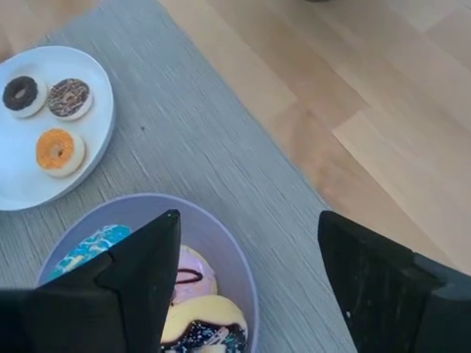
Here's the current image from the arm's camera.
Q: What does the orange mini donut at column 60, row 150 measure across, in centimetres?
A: 5.2
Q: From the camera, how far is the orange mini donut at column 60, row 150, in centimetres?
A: 32.8
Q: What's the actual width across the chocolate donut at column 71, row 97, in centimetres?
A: 5.0
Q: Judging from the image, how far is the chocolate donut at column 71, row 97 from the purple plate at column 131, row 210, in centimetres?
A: 15.5
